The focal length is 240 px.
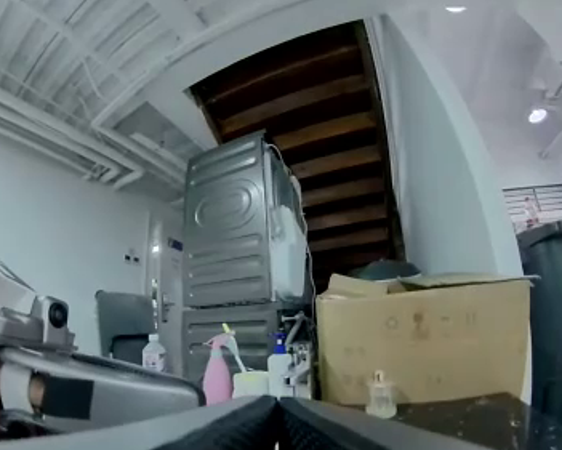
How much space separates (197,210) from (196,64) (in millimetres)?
1027

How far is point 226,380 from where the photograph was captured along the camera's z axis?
21.93 inches

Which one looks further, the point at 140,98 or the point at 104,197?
the point at 104,197

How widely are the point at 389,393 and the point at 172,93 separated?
207.1 centimetres

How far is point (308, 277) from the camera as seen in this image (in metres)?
1.238

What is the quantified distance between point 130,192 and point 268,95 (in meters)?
1.871

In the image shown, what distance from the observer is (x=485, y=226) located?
0.698 m

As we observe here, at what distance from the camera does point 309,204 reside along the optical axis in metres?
2.202

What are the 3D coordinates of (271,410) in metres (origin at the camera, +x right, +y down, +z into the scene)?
(-0.004, 0.080, 0.085)

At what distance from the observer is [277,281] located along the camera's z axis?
38.32 inches

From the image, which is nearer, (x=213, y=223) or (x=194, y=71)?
(x=213, y=223)

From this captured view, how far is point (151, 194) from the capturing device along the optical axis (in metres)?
2.833

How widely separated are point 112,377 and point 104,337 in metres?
2.234

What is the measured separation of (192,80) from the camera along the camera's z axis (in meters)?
1.568

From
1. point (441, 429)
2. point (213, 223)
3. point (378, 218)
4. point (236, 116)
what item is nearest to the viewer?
point (441, 429)

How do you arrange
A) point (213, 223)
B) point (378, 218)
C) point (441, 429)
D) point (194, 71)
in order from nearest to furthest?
point (441, 429), point (213, 223), point (194, 71), point (378, 218)

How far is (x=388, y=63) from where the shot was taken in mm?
1564

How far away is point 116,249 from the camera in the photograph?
7.248 feet

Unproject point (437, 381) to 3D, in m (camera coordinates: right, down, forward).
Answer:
(0.373, 0.346, 0.425)

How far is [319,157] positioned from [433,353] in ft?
5.956

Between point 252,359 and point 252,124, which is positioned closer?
point 252,359

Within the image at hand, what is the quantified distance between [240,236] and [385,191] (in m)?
1.493

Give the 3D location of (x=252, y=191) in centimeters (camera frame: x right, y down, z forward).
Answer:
(-13.1, -15.5, 111.6)
